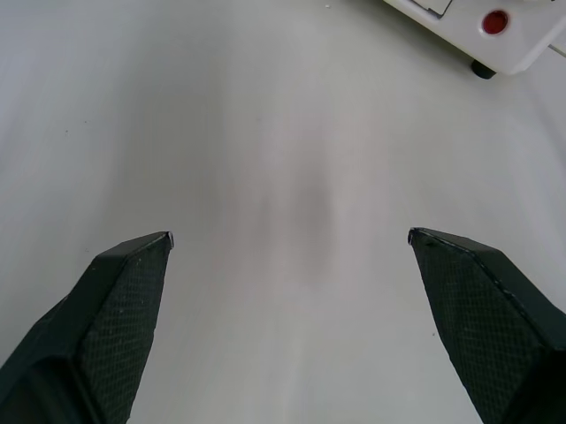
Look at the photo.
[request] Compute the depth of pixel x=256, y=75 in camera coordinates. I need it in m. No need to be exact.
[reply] 0.20
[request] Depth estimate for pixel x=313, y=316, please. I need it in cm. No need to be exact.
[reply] 15
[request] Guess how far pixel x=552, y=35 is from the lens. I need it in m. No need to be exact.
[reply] 0.19
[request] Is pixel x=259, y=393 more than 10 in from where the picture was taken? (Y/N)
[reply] N
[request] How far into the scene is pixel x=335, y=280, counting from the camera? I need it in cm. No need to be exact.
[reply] 16
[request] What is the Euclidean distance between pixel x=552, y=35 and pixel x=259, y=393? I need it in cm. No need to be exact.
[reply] 23
